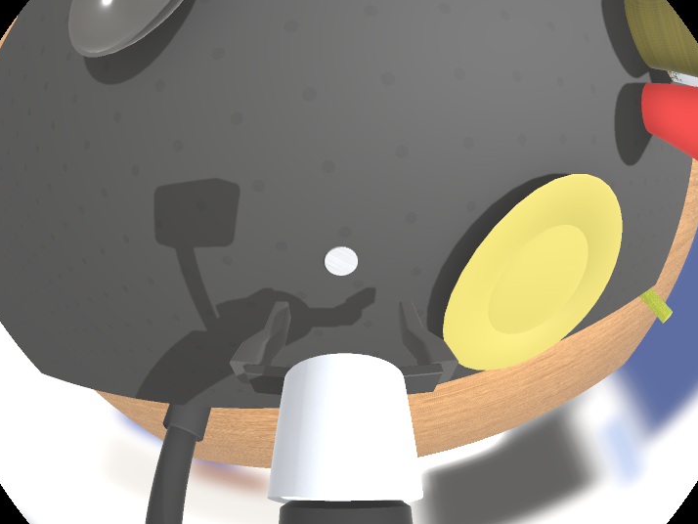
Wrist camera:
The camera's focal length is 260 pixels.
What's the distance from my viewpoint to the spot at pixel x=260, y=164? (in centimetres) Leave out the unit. 13.9
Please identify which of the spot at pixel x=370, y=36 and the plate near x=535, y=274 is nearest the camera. spot at pixel x=370, y=36
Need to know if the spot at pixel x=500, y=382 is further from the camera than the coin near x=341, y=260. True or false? True
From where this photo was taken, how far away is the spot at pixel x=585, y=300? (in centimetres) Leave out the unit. 21.1
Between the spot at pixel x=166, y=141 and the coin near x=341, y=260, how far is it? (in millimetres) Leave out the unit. 146
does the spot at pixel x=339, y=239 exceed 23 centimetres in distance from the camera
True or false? False
